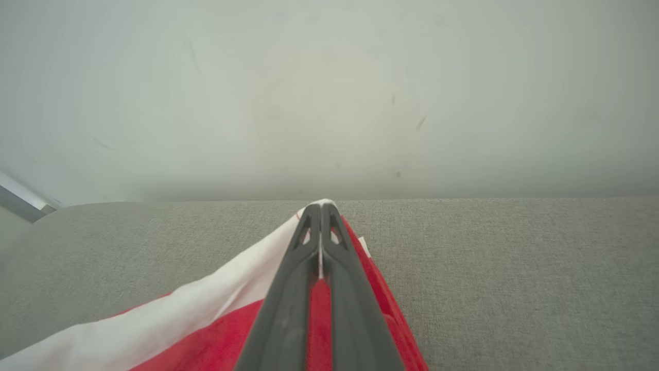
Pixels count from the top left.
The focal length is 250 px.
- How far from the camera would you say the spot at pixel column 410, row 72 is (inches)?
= 10.2
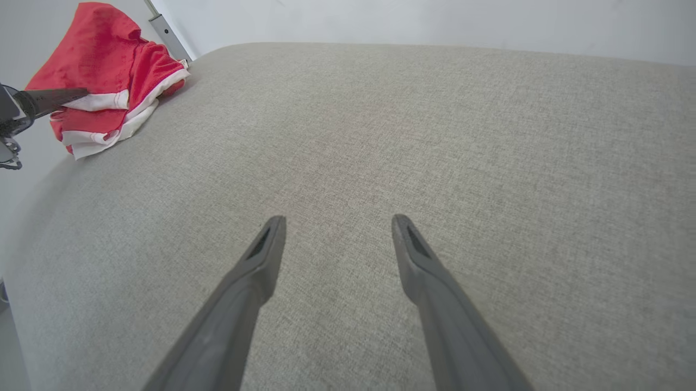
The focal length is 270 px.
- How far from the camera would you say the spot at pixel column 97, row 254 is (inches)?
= 8.0
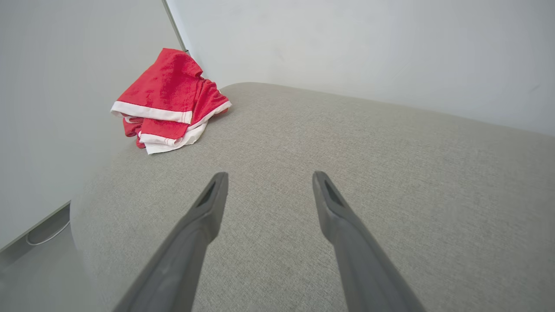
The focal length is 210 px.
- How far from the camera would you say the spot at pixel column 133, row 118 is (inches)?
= 15.8
